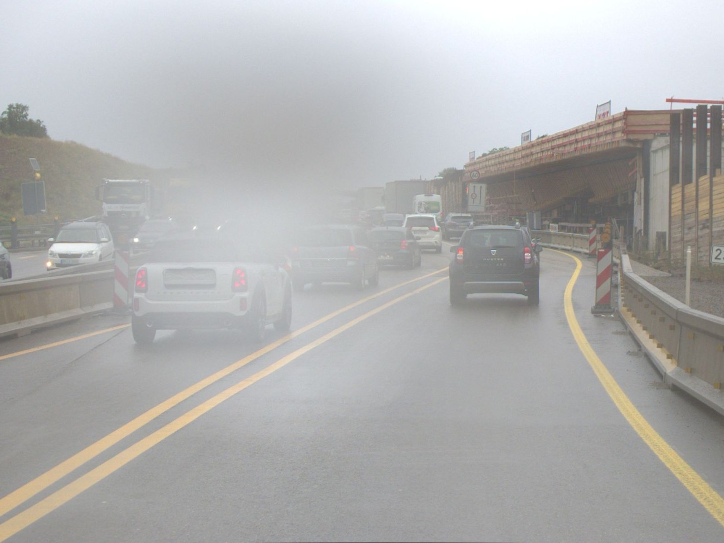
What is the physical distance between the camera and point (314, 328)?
2454 cm

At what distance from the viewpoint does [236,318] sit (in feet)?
67.8

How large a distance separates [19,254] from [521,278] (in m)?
11.6

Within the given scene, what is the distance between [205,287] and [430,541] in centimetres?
1306

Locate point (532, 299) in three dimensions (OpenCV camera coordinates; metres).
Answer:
(3.21, 0.52, 29.07)

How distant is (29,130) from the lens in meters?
20.0

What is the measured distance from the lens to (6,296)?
20100 mm

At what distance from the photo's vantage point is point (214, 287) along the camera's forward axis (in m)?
20.7

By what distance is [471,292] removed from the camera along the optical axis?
99.4 feet

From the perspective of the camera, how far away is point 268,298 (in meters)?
20.8

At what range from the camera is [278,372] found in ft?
56.4

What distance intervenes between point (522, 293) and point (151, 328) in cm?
1202

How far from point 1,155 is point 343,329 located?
6.30 m

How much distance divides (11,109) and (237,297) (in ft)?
12.5

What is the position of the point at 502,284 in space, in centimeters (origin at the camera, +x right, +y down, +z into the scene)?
(273, 25, 3015)

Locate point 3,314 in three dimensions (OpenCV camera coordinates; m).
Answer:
(-4.64, 0.55, 20.11)

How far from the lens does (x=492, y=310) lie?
29100 millimetres

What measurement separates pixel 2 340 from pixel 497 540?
13.3 m
